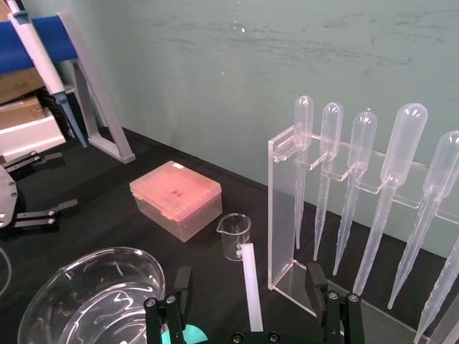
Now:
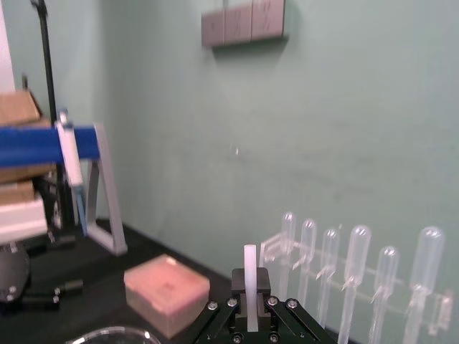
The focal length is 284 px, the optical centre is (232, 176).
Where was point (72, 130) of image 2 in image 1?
[28, 21]
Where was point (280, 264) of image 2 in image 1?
[293, 164]
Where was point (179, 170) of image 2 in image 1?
[181, 64]
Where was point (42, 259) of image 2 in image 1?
[52, 175]
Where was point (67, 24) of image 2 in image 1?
out of view
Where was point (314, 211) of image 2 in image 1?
[337, 95]
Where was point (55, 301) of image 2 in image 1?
[51, 222]
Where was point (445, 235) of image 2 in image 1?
out of view
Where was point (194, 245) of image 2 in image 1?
[209, 145]
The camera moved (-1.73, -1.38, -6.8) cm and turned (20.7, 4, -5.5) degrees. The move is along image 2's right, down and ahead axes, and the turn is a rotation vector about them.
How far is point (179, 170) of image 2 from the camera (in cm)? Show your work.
In image 1: (181, 64)
Lens distortion: small
Corrected for the turn = (181, 64) rotated by (-20.7, -4, 5.5) degrees = (170, 166)
Disparity in x = 170 - 179 = -9 px, too small to triangulate
Depth by eye ≈ 100.6 cm
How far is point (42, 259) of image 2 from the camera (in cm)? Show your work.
In image 1: (52, 175)
Lens distortion: small
Corrected for the turn = (52, 175) rotated by (-20.7, -4, 5.5) degrees = (7, 264)
Disparity in x = 7 - 42 = -35 px
Pixels from centre = 7 - 232 = -225 px
Depth = (focal length * move right - pixels from centre * move ahead) / disparity = (284 * (-1.73) - (-225) * (-6.8)) / (-35) = (-491.32 - 1530) / (-35) = -2021.32 / (-35) = 57.8 cm
